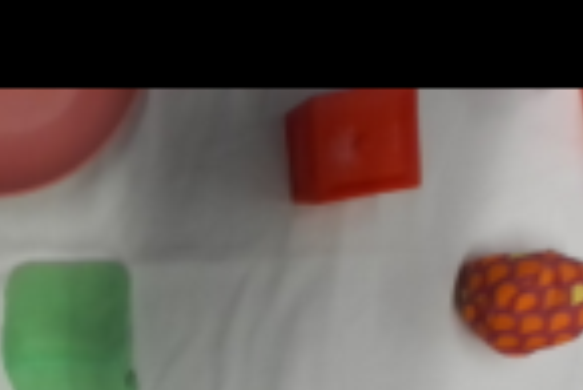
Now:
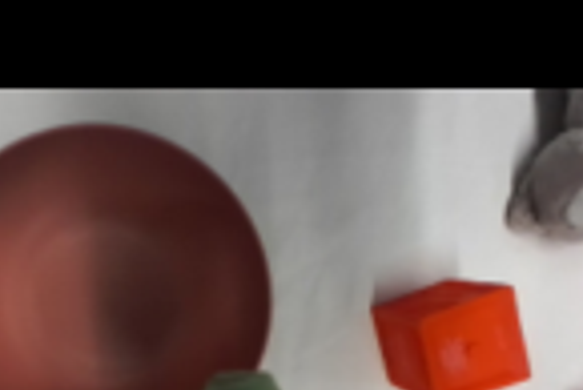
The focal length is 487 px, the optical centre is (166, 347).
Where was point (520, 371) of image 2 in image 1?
[411, 177]
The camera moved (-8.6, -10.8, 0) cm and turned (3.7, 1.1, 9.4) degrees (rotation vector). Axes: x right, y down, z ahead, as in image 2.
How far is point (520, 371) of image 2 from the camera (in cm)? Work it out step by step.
In image 1: (411, 177)
Lens distortion: small
With the camera's turn undone = (411, 177) rotated by (-3.7, -1.1, -9.4) degrees = (367, 177)
Shift in y = 177 - 371 = -194 px
Pixels from centre = 177 - 347 = -170 px
Depth = (focal length × move down - pixels from centre × move ahead) / shift = (487 × (-10.8) - (-170) × 0) / (-194) = (-5259.6 - 0) / (-194) = -5259.6 / (-194) = 27.1 cm
